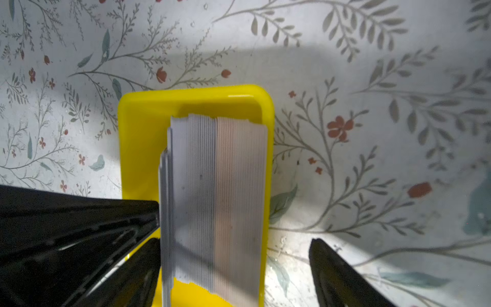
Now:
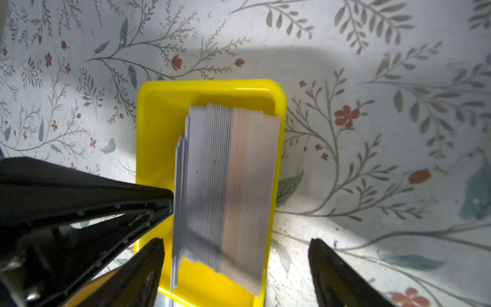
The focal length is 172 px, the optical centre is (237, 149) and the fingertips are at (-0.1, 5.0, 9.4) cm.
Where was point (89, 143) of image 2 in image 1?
[78, 160]
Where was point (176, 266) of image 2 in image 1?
[167, 289]
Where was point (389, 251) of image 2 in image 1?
[391, 268]
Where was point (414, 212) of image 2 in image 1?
[415, 227]
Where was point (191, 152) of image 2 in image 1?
[175, 167]
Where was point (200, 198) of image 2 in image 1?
[189, 215]
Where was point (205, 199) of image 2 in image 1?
[194, 216]
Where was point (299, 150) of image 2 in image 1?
[292, 164]
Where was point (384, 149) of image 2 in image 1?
[381, 162]
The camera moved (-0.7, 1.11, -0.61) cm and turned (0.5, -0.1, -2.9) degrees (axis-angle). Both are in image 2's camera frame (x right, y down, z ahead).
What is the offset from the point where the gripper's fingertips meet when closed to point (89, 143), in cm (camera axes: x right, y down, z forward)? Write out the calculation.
Same point in image 1: (78, 160)
Lens distortion: small
Without the rotation = (78, 160) rotated by (-0.5, 0.1, 2.9) degrees = (78, 153)
Disparity in x = 78 - 89 = -11 px
Pixels from centre = 78 - 237 = -159 px
Depth = (focal length * move right - pixels from centre * move ahead) / disparity = (172 * (-0.7) - (-159) * (-0.61)) / (-11) = (-120.4 - 96.99) / (-11) = -217.39 / (-11) = 19.8 cm
Right of the camera = (x - centre x) * depth / focal length = (89 - 237) * 19.8 / 172 = -17.0 cm
Down from the camera = (y - centre y) * depth / focal length = (143 - 149) * 19.8 / 172 = -0.7 cm
Offset = (right, down, depth) - fingertips = (-17.0, -0.7, 19.8) - (-0.1, 5.0, 9.4) = (-16.9, -5.7, 10.4) cm
Would the fingertips close on that exact spot? no
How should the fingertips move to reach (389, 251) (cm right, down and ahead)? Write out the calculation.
Same point in image 1: (391, 268)
Lens distortion: small
Without the rotation = (391, 268) rotated by (-0.5, 0.1, 2.9) degrees = (386, 278)
Disparity in y = 278 - 251 = 27 px
Pixels from centre = 278 - 149 = 129 px
Depth = (focal length * move down - pixels from centre * move ahead) / disparity = (172 * 1.11 - 129 * (-0.61)) / 27 = (190.92 - (-78.69)) / 27 = 269.61 / 27 = 10.0 cm
Right of the camera ~ 8.9 cm
Down from the camera ~ 5.5 cm
Offset = (right, down, depth) - fingertips = (8.9, 5.5, 10.0) - (-0.1, 5.0, 9.4) = (9.0, 0.5, 0.6) cm
Would the fingertips close on that exact spot? no
